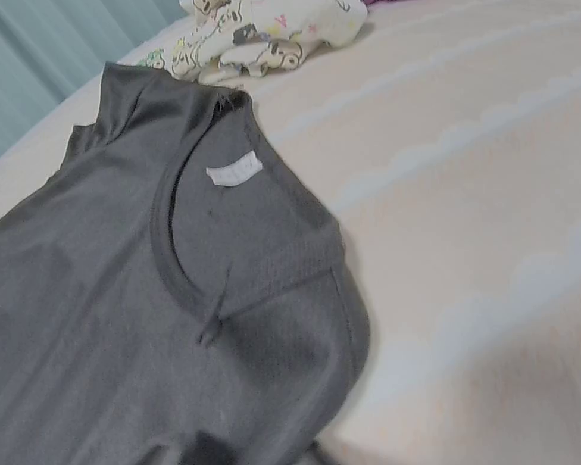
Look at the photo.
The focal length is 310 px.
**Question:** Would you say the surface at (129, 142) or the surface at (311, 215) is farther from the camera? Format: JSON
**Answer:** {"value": "surface at (129, 142)"}

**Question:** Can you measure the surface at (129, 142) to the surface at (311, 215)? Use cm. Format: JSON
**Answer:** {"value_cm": 21.9}

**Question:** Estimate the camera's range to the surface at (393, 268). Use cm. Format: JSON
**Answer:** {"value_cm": 11.0}

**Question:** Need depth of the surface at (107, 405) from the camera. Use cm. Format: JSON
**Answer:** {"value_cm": 12.2}

